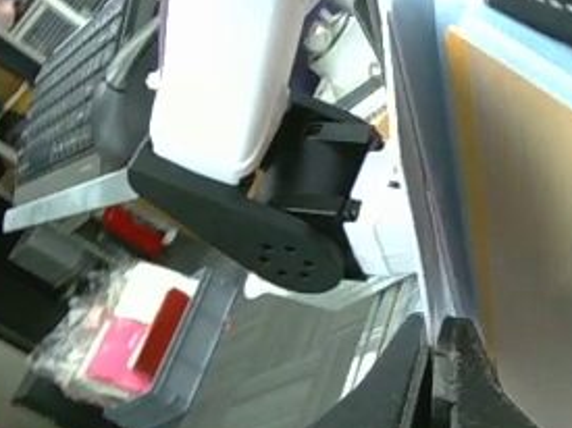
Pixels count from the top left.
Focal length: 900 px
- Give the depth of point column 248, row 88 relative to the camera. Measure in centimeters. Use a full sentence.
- The z-distance from the camera to point column 248, row 88 is 42.0 cm.
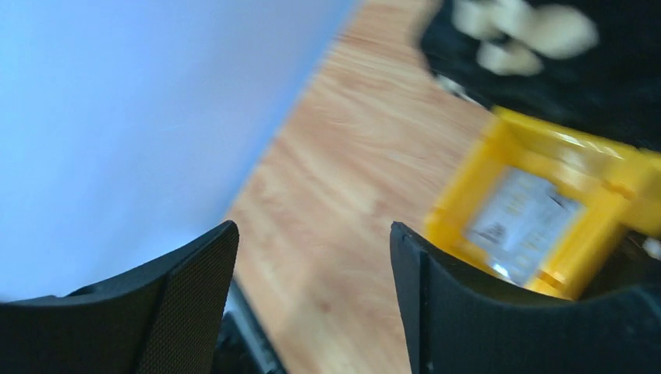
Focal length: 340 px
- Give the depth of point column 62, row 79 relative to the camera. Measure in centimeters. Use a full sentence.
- The z-distance from the camera to point column 62, row 79 is 49.8 cm.
